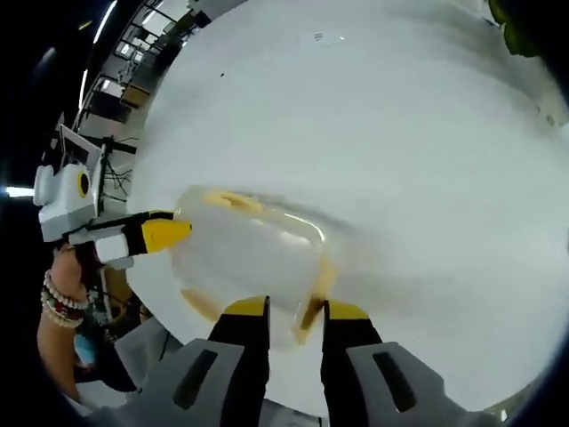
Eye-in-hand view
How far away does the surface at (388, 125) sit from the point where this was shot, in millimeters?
158 mm.
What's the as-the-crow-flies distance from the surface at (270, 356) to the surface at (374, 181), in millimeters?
245 mm.
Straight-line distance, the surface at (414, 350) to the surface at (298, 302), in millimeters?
142 mm.
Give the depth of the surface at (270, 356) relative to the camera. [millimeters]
199 mm.
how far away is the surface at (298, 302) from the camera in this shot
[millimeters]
176 mm.
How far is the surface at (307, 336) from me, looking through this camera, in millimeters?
176 mm.
